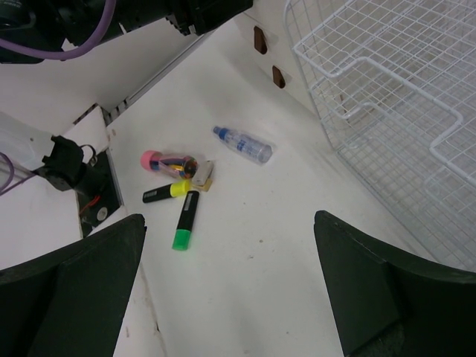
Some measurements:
How should I move, left or right, to get my gripper in line with the rack at <382, 93>? Reply in plain English.
I'm going with right.
Along the direction of approach, how far does the rack at <382, 93> lie ahead of the tips, in millimetres? Reply in plain English.
285 mm.
how much to nudge the hand left or right for the bottle at <239, 141>
[millimetres] Reply in plain English.
Roughly 6 mm right for the bottle at <239, 141>.
What's the camera's distance to the bottle at <239, 141>, in millimetres? Reply in plain English.
511 mm, roughly.
Does the TCP fall short of the blue cap at <220, 132> after 160 mm along its heading? True or false?
True
right of the claw: the blue cap at <220, 132>? True or false?
False
